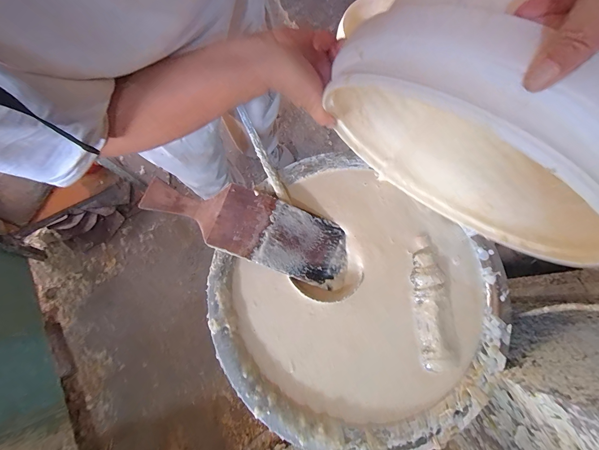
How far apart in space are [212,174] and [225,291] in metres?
0.359

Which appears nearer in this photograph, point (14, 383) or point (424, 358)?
point (424, 358)

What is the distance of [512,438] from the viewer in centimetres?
42.7

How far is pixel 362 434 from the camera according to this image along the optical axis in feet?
1.226

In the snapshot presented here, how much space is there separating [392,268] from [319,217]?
0.446 ft

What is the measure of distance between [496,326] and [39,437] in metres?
1.155

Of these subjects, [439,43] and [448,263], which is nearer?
[439,43]

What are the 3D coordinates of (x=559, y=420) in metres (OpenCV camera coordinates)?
(0.280, 0.210, 0.311)

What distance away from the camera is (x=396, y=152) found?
1.462ft

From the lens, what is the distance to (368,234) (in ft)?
1.502

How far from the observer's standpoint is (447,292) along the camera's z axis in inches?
16.93

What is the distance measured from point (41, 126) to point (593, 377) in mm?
572

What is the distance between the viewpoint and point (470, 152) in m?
0.426

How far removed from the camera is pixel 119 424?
0.951m

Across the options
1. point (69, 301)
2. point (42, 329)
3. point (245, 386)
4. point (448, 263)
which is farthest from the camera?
point (69, 301)

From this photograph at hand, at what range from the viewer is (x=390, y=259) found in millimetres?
446

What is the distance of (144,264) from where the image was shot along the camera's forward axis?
106.1 cm

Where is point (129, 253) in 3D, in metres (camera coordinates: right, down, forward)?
(-0.631, 0.107, 1.072)

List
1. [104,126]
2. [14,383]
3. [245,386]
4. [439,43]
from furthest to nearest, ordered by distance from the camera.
1. [14,383]
2. [245,386]
3. [104,126]
4. [439,43]

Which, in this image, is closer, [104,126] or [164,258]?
[104,126]

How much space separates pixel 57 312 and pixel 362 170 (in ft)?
3.913

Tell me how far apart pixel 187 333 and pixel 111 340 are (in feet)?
0.858

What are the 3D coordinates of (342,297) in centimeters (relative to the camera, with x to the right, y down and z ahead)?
(6.3, 10.5, 42.1)
